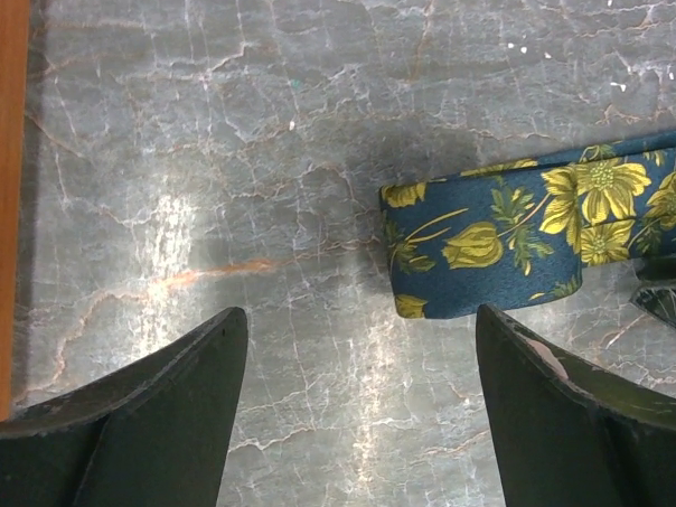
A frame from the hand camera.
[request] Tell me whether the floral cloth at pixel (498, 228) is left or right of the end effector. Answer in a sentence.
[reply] To center on the floral cloth at pixel (498, 228), the arm must translate right.
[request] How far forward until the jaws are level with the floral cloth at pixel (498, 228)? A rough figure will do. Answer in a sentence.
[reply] The fingertips would draw level with the floral cloth at pixel (498, 228) after a forward move of 0.04 meters.
